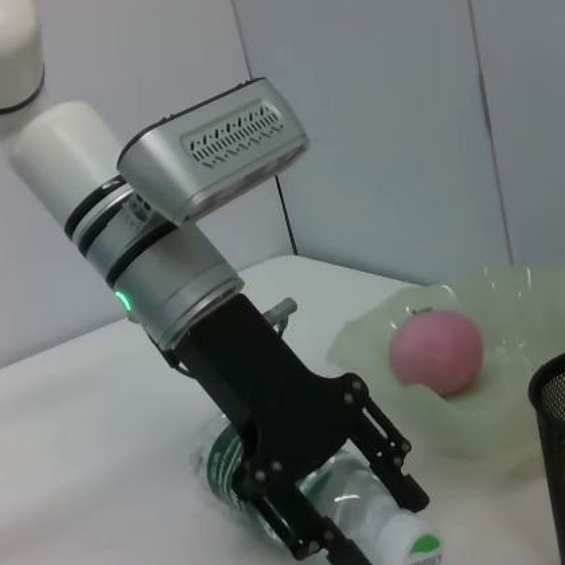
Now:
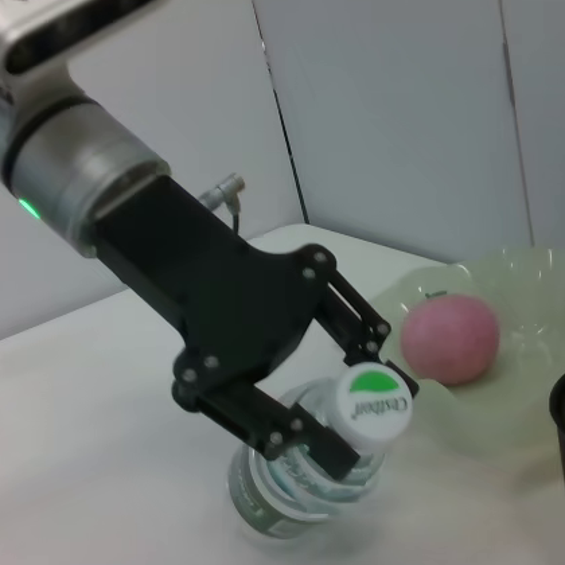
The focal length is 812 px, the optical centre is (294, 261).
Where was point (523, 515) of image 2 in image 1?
[510, 509]
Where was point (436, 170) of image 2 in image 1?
[419, 198]
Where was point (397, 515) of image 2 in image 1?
hidden
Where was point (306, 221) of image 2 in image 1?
[294, 252]
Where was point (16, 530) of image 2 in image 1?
[24, 543]
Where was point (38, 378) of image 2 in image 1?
[38, 405]
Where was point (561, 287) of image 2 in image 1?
[540, 302]
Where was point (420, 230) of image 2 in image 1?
[405, 257]
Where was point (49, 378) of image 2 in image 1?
[49, 405]
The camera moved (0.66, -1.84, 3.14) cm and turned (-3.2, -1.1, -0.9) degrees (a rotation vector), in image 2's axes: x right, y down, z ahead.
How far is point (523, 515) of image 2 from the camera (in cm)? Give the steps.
Same point in image 1: (510, 509)
Lens distortion: small
Corrected for the turn = (510, 509) rotated by (3.2, 1.1, 0.9) degrees = (520, 465)
Parallax in y = 465 - 515 = -50 px
Pixels from centre = 465 - 261 = 204 px
Depth = (focal length * move down - pixels from centre * move ahead) / parallax = (812 * (-1.84) - 204 * 3.14) / (-50) = (-1494.08 - 640.56) / (-50) = -2134.64 / (-50) = 42.7 cm
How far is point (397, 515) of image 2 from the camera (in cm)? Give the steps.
Same point in image 1: hidden, so can't triangulate
Depth: about 45.3 cm
